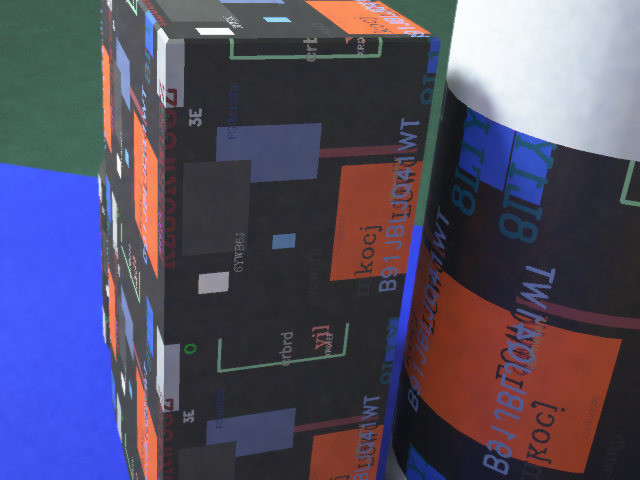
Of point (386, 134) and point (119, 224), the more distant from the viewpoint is point (119, 224).
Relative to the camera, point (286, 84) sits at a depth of 19.3 centimeters.
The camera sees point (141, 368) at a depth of 25.5 centimeters.
